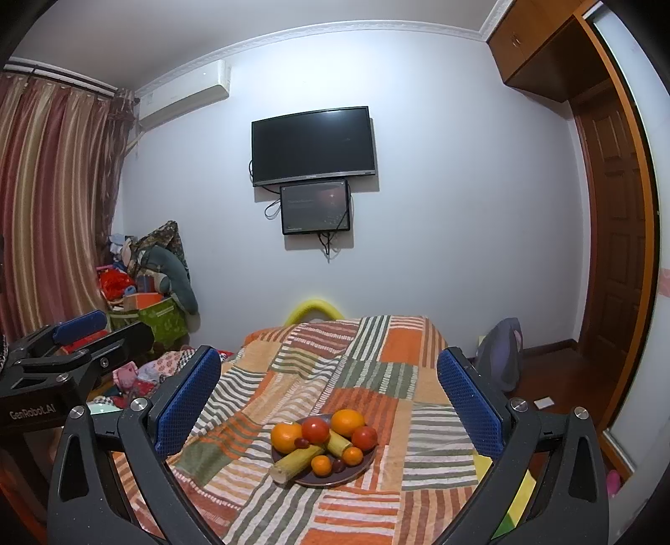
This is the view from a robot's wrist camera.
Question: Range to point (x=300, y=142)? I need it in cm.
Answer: I'd estimate 135.5cm.

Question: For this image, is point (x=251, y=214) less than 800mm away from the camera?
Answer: no

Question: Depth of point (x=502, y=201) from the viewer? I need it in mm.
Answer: Maybe 1320mm.

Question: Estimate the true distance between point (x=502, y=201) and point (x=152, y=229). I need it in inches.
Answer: My estimate is 98.5in.

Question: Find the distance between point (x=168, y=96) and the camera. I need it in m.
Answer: Approximately 1.326m.

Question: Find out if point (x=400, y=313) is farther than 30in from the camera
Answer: yes

